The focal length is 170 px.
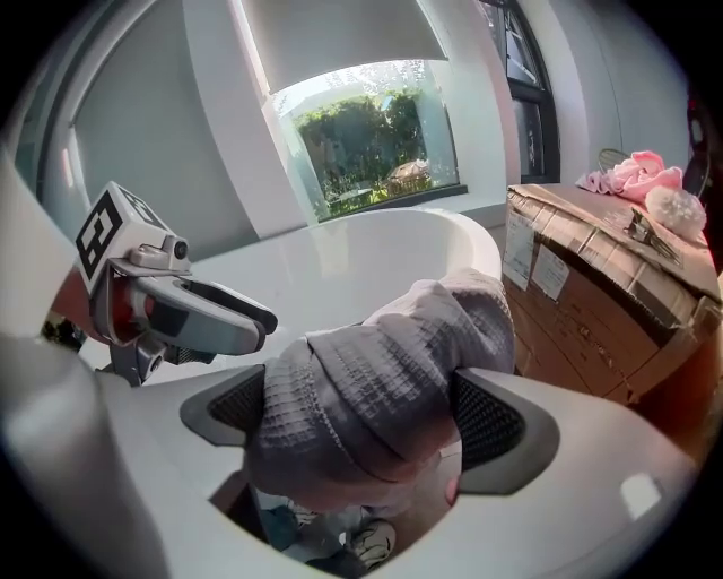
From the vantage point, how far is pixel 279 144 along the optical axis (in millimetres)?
473

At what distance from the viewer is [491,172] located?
544mm

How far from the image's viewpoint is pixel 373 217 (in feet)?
1.635

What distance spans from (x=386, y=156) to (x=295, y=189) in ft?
1.794

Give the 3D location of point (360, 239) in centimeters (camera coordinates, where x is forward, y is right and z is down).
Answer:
(52.2, 0.2, -14.6)

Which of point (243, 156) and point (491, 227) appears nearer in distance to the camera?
point (243, 156)

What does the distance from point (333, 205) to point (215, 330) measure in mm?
949

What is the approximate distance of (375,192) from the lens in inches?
34.60

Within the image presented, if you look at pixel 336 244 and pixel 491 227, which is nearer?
pixel 336 244

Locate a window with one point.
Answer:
(373, 143)

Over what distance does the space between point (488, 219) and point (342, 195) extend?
729 millimetres

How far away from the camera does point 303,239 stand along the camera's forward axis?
0.544 m

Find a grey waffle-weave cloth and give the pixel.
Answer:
(390, 369)

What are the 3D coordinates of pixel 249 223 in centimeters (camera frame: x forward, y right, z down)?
(71.1, -53.7, -30.2)

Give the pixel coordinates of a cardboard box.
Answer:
(599, 282)

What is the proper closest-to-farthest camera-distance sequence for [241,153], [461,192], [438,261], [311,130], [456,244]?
[456,244], [438,261], [241,153], [311,130], [461,192]

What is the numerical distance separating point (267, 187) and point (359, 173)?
51.4 centimetres

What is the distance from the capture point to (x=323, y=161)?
0.760m

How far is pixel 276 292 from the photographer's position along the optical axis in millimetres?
613

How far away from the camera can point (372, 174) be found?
820 millimetres
